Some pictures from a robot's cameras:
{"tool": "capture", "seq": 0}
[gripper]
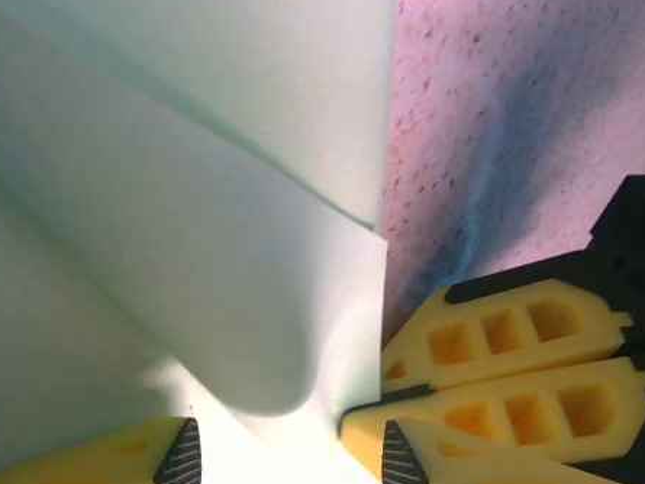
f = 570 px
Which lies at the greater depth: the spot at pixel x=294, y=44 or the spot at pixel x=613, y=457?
The spot at pixel x=613, y=457.
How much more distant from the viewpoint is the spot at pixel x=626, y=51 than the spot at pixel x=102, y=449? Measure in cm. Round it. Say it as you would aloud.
Sixteen centimetres.
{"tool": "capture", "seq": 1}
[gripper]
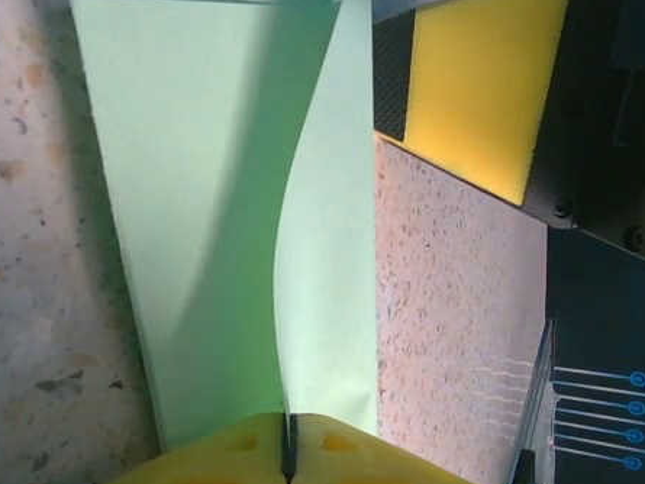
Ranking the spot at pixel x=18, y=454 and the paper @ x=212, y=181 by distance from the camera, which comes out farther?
The paper @ x=212, y=181.
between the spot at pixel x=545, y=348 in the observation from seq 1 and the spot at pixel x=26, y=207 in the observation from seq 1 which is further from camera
The spot at pixel x=545, y=348 in the observation from seq 1.
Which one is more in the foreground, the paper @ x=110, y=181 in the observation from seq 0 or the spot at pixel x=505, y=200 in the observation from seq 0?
The paper @ x=110, y=181 in the observation from seq 0.
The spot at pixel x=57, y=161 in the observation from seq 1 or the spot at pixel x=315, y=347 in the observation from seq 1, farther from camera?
The spot at pixel x=315, y=347 in the observation from seq 1.
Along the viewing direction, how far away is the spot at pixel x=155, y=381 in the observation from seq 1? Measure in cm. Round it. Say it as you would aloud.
Eight centimetres.
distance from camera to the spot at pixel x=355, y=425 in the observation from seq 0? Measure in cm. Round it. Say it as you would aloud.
Thirteen centimetres.
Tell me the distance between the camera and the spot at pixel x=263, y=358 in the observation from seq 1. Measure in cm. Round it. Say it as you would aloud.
Ten centimetres.
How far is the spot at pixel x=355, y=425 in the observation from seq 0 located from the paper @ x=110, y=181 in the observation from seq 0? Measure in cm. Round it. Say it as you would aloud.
Nine centimetres.
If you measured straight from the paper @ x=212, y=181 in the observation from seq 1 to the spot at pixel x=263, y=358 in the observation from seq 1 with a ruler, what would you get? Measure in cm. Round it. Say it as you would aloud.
Three centimetres.
